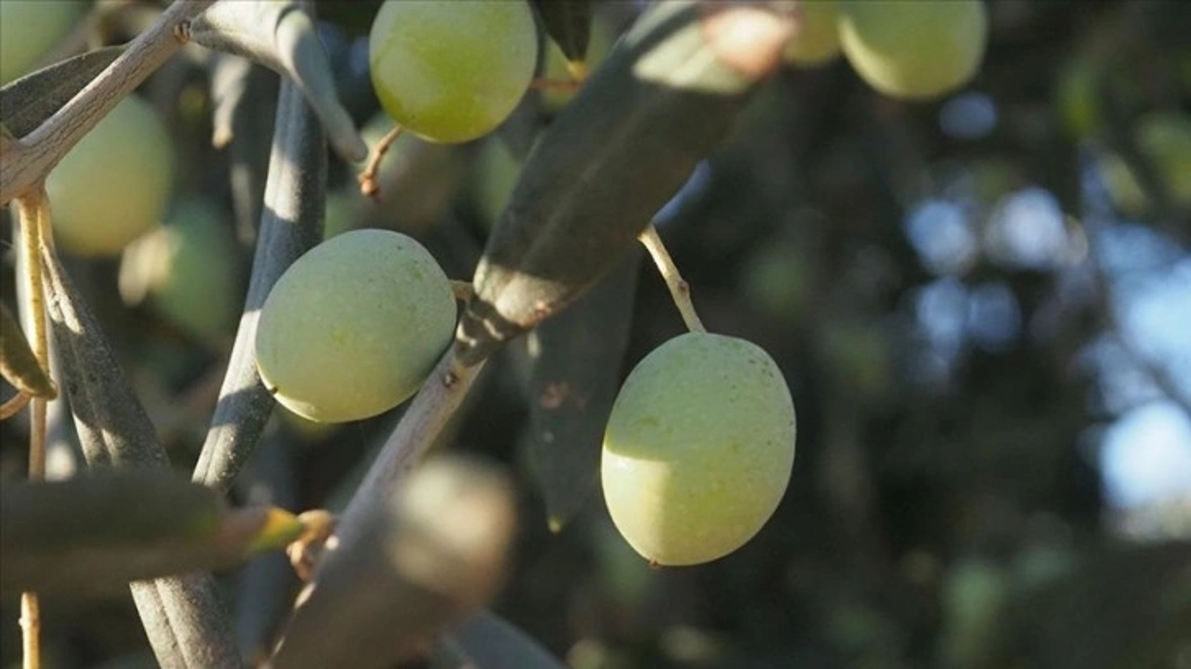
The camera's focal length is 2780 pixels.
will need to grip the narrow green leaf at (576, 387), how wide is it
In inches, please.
0.4 inches
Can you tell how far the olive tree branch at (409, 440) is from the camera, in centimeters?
24.3 centimeters
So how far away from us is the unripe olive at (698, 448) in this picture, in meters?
0.248 meters
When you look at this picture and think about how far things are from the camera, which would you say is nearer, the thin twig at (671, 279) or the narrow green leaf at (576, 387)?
the thin twig
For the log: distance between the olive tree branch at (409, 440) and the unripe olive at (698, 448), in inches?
1.0 inches
